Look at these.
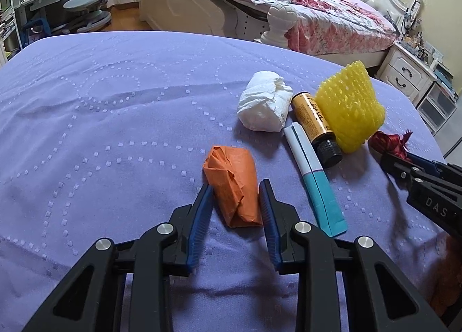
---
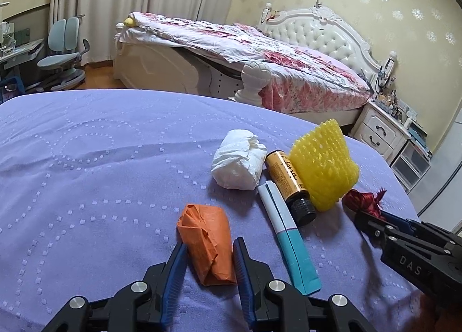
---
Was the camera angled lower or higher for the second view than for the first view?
Higher.

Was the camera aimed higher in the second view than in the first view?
Yes.

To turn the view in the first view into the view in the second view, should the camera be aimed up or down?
Up.

